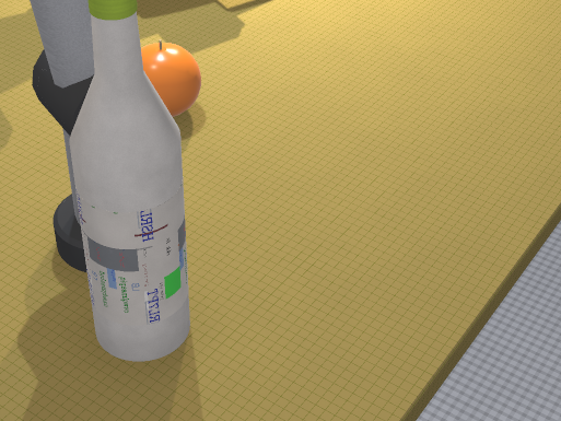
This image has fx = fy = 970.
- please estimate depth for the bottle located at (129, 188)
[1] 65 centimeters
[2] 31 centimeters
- 1
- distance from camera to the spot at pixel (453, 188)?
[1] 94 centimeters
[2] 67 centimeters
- 1
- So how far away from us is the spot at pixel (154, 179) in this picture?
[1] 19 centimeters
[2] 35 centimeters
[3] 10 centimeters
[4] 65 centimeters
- 4
